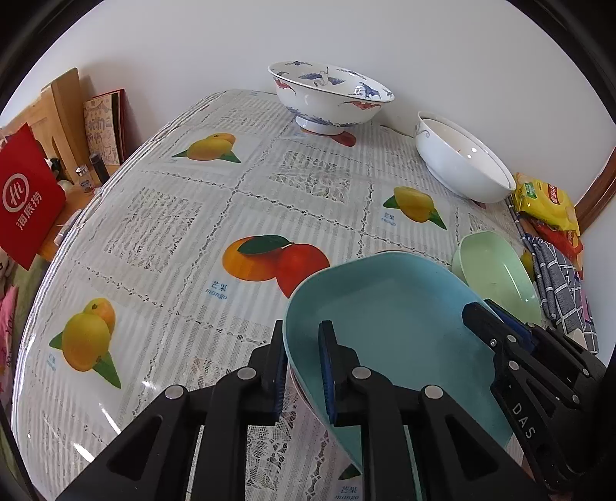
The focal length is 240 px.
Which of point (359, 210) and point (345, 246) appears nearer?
point (345, 246)

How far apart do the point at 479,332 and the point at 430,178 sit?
0.835 feet

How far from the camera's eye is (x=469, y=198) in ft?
0.903

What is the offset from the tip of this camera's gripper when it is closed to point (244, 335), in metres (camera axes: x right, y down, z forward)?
(-0.039, 0.010, 0.020)

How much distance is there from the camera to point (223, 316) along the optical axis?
154 millimetres

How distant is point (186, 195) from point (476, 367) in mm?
281

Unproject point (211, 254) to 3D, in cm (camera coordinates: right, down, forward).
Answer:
(-7.2, -1.1, 17.5)

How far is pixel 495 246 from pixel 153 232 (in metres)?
0.370

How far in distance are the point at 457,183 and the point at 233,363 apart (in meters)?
0.331

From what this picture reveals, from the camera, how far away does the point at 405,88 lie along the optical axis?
304 mm

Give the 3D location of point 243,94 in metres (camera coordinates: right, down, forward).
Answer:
(-0.111, -0.319, 0.340)

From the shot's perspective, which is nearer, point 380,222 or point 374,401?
point 374,401

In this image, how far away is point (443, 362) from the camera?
135mm

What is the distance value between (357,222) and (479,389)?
0.178 meters

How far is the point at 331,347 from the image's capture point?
0.311 ft

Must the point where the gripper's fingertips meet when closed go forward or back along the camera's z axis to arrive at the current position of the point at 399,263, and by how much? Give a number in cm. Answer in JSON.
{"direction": "forward", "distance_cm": 3.4}

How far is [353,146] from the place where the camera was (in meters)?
0.294

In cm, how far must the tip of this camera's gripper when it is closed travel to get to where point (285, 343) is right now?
3.4

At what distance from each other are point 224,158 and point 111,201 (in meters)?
0.135

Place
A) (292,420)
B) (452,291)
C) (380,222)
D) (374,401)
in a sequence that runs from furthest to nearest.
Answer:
1. (380,222)
2. (452,291)
3. (292,420)
4. (374,401)

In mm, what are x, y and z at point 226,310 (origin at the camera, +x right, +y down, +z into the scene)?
(-54, 29, 157)

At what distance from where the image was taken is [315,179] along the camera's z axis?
237mm

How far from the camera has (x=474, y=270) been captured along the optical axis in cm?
21.7

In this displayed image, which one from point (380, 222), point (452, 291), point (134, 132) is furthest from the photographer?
point (134, 132)

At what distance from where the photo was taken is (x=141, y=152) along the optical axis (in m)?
0.226

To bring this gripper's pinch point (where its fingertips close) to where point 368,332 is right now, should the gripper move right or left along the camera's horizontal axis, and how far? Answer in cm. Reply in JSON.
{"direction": "right", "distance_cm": 4.1}

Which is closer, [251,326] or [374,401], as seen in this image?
[374,401]
